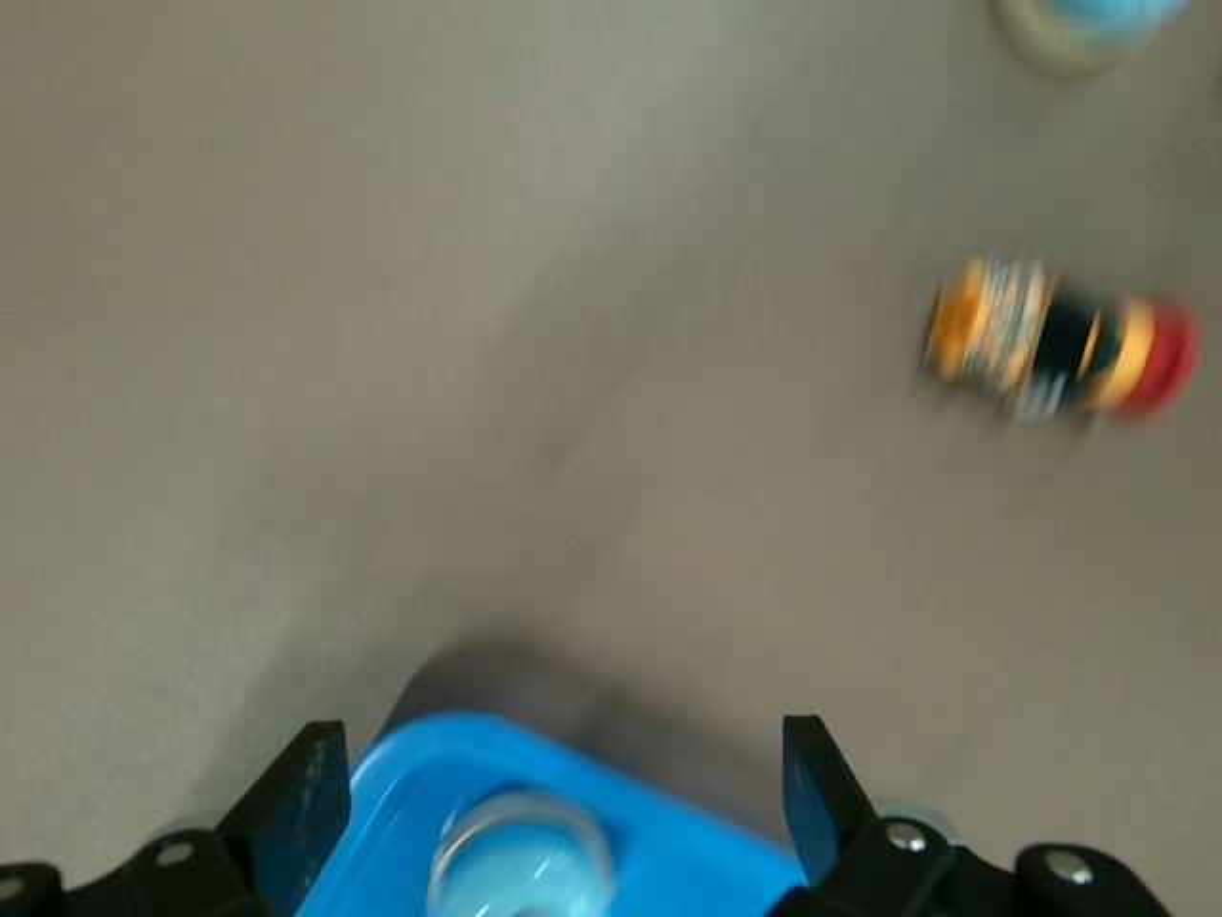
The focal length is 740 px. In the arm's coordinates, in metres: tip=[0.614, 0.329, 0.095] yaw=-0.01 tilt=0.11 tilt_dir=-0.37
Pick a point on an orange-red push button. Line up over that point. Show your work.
Orange-red push button: pixel (1060, 346)
Spot straight below the gripper: (553, 588)
Offset right in the picture ≈ 0.166 m
Offset up in the picture ≈ 0.084 m
Picture right, in the arm's axes = (cos(yaw), sin(yaw)) = (cos(-0.01), sin(-0.01)) = (1.000, -0.010)
Picture up, in the arm's axes = (-sin(yaw), cos(yaw)) = (0.010, 1.000)
Move = offset right × picture right + offset up × picture up = 0.166 × (1.000, -0.010) + 0.084 × (0.010, 1.000) = (0.167, 0.082) m
New position = tip + move = (0.614, 0.329) + (0.167, 0.082) = (0.781, 0.411) m
Distance to move = √(0.167² + 0.082²) = 0.186 m
Lined up already (within 0.02 m)? 0.186 ≥ 0.02, so no
